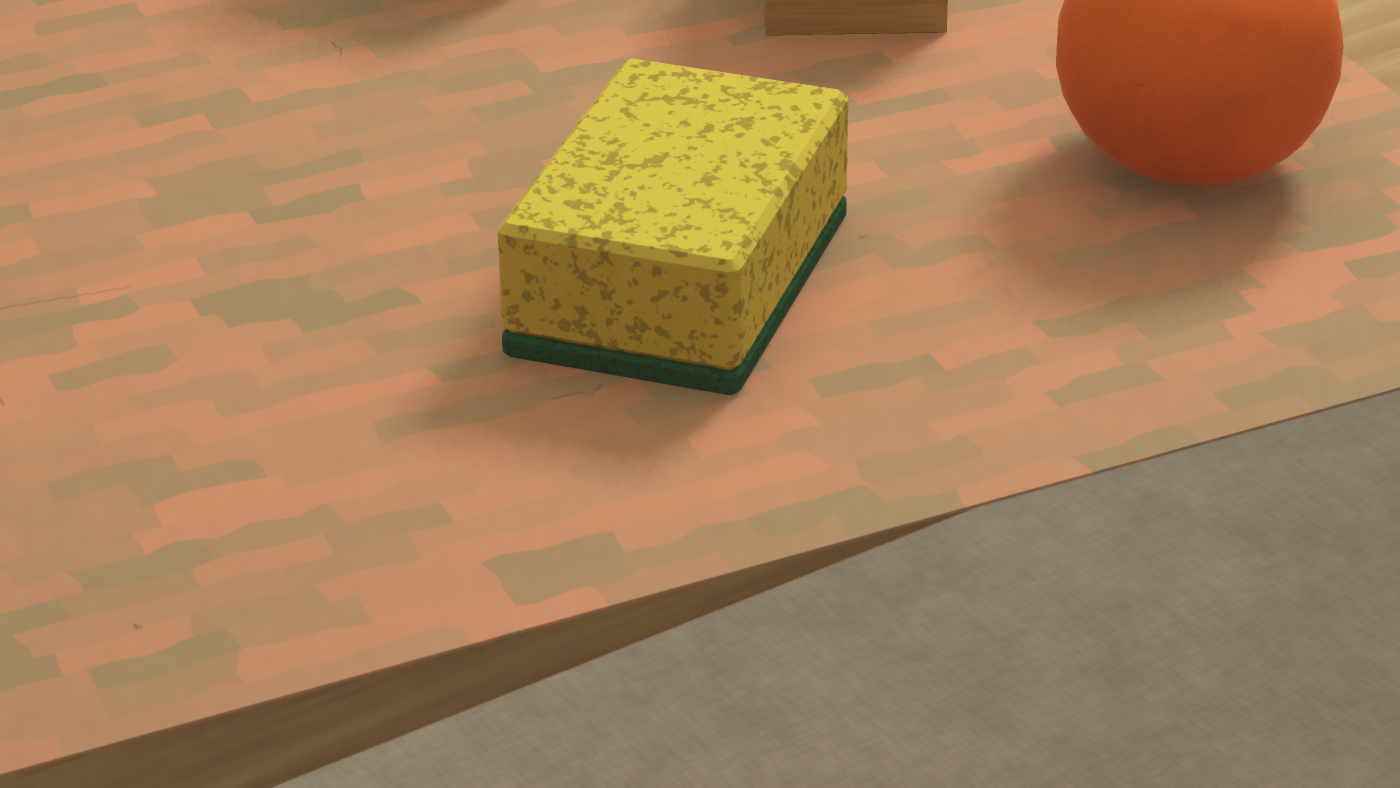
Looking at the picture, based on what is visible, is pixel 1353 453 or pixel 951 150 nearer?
pixel 951 150

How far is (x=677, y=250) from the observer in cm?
81.1

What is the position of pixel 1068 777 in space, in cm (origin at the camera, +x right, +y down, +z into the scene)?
(20.3, 21.1, 203.6)

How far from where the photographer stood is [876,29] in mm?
974

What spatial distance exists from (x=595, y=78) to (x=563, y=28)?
3.0cm

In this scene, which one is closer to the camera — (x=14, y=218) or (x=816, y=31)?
(x=14, y=218)

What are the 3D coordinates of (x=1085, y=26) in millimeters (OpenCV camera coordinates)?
(92, -87, 880)

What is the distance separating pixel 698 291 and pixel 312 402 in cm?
9.0

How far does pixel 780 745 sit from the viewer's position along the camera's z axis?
2.061 meters

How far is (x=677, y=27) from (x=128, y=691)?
12.16 inches

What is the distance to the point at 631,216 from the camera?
2.704 ft

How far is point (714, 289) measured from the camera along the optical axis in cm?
81.1

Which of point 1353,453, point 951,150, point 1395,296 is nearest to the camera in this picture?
point 1395,296

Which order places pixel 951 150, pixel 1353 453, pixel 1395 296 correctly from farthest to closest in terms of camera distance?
pixel 1353 453, pixel 951 150, pixel 1395 296

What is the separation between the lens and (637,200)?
0.830 m

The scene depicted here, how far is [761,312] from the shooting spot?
2.727ft

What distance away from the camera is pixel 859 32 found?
0.974 meters

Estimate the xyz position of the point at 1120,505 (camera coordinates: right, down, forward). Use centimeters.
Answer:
(25.7, 6.8, 226.0)

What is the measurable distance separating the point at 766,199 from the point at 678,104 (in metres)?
0.050

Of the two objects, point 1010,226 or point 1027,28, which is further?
point 1027,28

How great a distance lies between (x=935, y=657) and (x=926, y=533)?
0.125 m

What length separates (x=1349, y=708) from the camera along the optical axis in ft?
6.849

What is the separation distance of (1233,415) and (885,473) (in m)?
0.081
